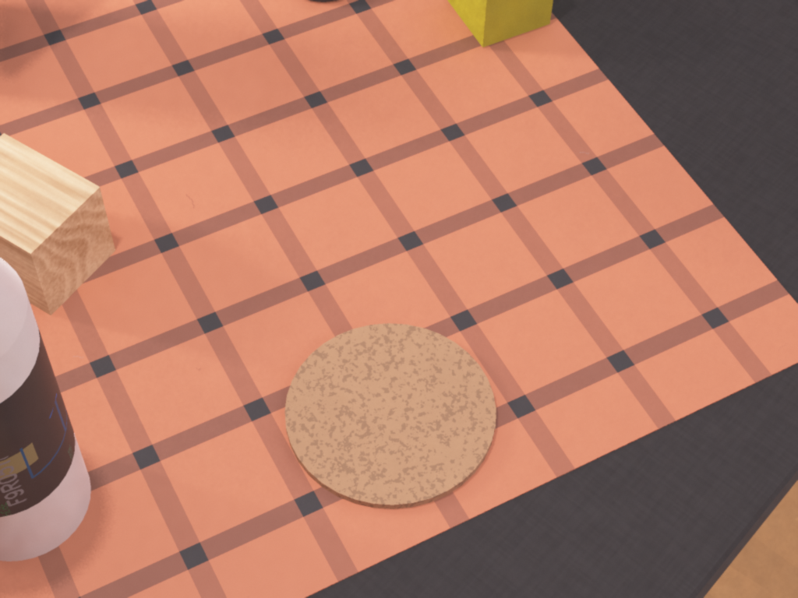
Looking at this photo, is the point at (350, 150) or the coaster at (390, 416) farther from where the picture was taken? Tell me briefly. Probably the point at (350, 150).
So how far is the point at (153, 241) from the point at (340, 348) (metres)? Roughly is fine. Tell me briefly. Somewhere around 0.11 m.
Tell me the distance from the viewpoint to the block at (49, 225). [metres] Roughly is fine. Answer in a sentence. The depth is 0.63 m.
